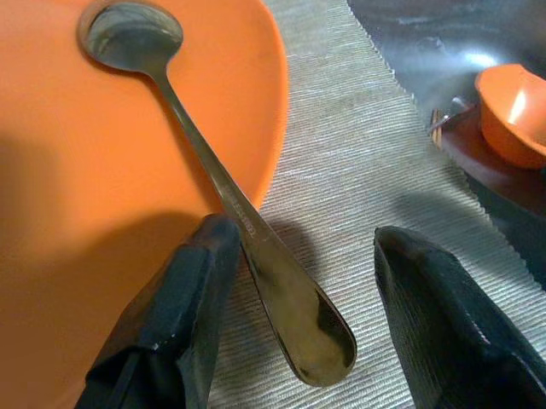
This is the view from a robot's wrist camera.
### Report the depth value at the point located at <222, 183>. Give it in mm. Digits only.
125

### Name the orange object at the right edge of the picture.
A small orange bowl or cup

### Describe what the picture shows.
Two dark gripper fingers are positioned around the handle of a metal utensil that rests partly on a large orange surface and partly on a ribbed light-coloured cloth, with a small orange container on a shiny metal surface at the right.

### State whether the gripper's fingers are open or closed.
The gripper's fingers are open.

